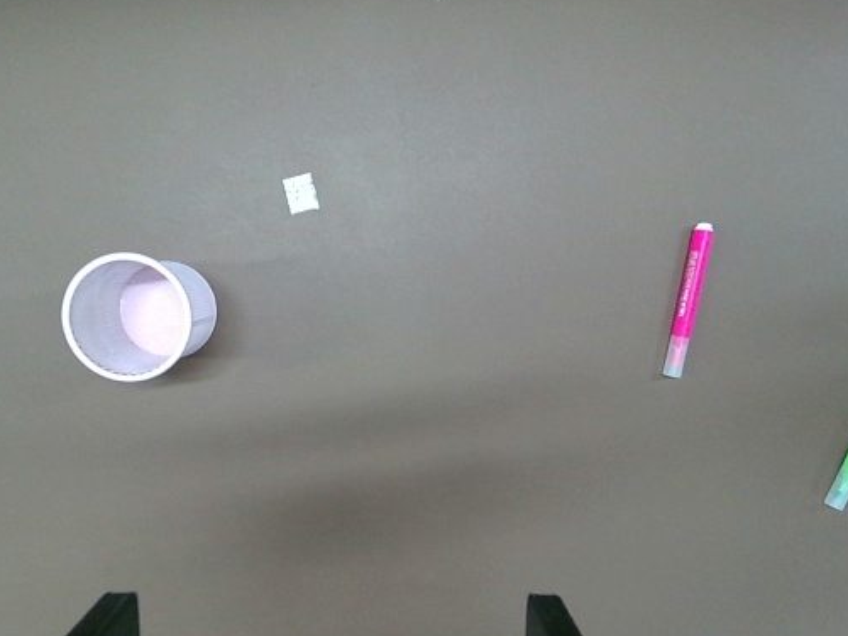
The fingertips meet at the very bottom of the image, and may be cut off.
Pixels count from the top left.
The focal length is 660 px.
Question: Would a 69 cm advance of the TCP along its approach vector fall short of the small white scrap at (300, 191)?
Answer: No

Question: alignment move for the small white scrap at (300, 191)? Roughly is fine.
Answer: Roughly 5 cm left and 17 cm up.

